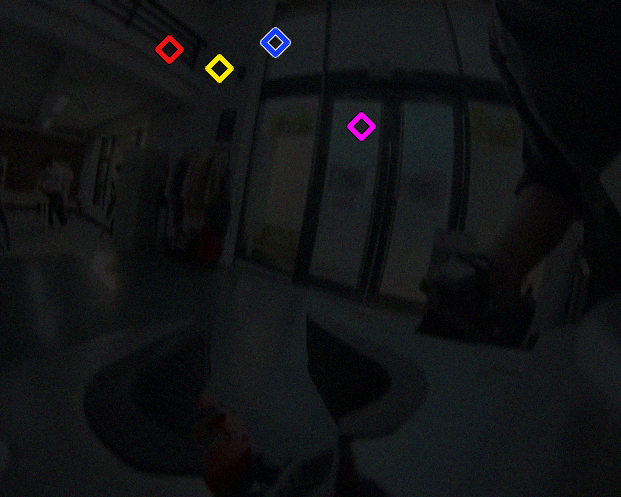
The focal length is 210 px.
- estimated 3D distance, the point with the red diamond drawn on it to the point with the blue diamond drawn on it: 156 centimetres
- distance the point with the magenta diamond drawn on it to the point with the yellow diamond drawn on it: 221 centimetres
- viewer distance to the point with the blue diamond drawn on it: 213 centimetres
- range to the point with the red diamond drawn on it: 165 centimetres
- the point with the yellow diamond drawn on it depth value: 213 centimetres
